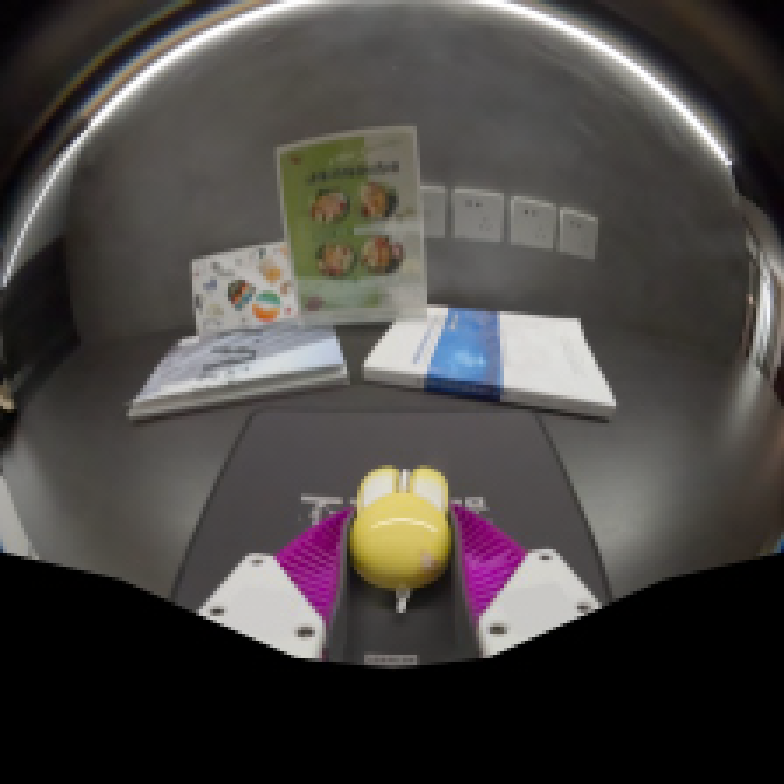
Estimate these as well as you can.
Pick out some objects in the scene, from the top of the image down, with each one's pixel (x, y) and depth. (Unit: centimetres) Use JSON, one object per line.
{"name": "white wall socket", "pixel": [432, 197], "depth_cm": 43.1}
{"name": "green menu sign", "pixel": [348, 201], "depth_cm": 37.8}
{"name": "white wall socket", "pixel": [477, 215], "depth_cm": 44.2}
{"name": "white wall socket", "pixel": [533, 222], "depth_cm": 43.9}
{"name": "white wall socket", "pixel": [579, 232], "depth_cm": 43.5}
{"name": "white patterned card", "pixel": [246, 288], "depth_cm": 48.3}
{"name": "white and blue book", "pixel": [547, 362], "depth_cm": 35.3}
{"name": "white and blue book", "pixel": [197, 372], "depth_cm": 36.0}
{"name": "black mouse pad", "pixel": [285, 474], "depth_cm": 23.5}

